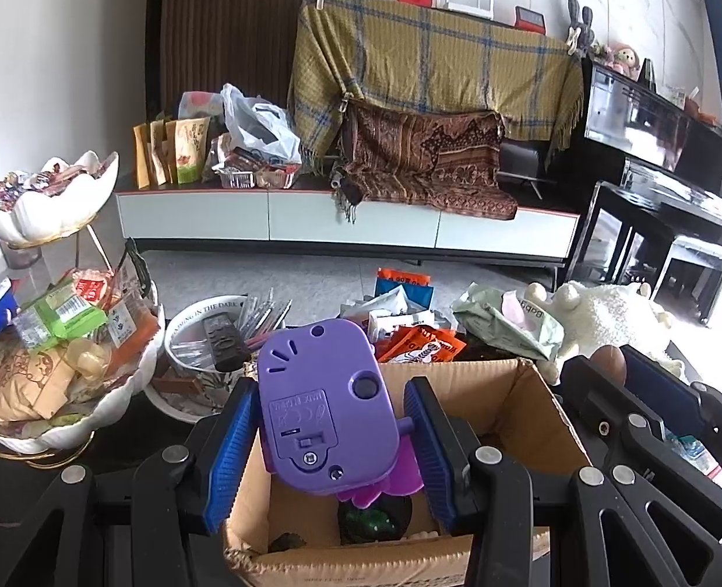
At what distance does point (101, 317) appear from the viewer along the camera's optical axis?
0.299m

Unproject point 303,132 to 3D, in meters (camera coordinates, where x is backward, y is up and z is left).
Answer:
(-1.328, 0.647, 0.220)

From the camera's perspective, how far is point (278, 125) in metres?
1.262

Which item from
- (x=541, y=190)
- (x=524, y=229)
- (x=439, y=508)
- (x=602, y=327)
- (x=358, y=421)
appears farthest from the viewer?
(x=541, y=190)

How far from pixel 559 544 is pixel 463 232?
55.39 inches

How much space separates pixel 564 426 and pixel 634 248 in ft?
6.378

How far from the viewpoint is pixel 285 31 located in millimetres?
1239

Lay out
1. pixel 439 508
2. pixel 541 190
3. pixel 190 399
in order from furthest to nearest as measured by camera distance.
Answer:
pixel 541 190 → pixel 190 399 → pixel 439 508

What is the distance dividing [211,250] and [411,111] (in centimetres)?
99.6

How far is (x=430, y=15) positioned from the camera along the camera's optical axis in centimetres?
111.5

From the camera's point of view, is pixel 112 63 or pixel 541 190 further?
pixel 112 63

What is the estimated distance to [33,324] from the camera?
25.6 centimetres

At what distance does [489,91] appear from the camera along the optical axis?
1.284m

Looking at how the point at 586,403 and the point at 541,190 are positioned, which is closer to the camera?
the point at 586,403

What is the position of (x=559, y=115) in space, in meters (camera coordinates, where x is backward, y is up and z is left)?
(-1.310, 0.799, -0.919)

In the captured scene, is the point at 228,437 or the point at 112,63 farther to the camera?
the point at 112,63

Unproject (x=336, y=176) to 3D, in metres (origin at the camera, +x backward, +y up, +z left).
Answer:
(-1.336, 0.449, 0.090)

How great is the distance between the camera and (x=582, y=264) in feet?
6.313

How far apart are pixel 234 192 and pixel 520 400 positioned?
1226mm

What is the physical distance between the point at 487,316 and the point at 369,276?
3.506 feet

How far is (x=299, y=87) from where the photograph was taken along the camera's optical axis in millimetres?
1230

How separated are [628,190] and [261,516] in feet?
5.479

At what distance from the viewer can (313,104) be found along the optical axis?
127.4cm
